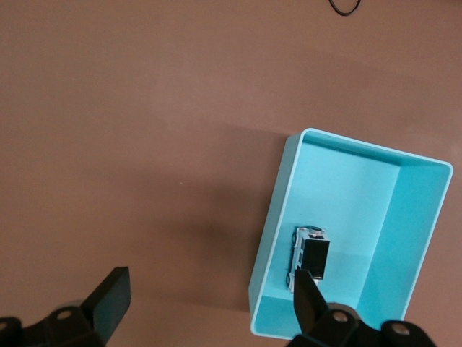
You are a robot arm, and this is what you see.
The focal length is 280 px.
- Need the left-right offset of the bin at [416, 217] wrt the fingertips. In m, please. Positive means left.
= -0.314
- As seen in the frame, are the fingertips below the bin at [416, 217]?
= yes
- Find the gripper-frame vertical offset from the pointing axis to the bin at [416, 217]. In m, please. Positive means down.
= 0.043
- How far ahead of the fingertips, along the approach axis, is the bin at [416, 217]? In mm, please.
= 284
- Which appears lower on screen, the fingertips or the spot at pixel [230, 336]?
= the spot at pixel [230, 336]
